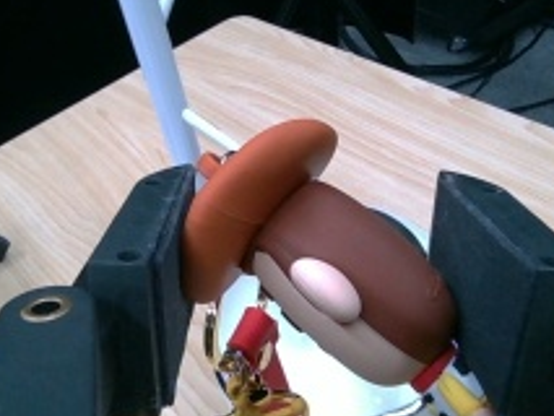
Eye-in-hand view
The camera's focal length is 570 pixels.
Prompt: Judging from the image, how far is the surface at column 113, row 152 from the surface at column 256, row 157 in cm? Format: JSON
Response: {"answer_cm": 48.7}

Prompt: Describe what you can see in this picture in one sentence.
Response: Two dark gripper jaws are around a brown figure with an orange hat and a pink oval nose, above a light wood-grain table.

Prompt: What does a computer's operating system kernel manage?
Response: Hardware resources and running processes

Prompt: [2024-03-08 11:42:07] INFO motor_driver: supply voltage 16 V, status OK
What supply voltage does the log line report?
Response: 16 V

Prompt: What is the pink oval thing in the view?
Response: It looks like the nose of a toy figure.

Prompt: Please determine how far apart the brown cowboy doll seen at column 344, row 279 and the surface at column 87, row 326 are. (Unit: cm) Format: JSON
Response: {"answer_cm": 4.2}

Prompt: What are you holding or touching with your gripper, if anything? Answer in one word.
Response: Toy

